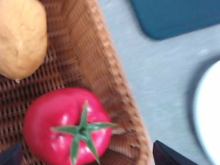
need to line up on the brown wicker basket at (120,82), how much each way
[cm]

3.1 right, 0.8 up

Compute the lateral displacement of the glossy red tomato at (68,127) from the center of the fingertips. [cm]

1.8 left

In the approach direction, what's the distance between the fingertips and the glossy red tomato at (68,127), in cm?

5.6

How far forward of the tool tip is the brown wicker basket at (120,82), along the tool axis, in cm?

10.4

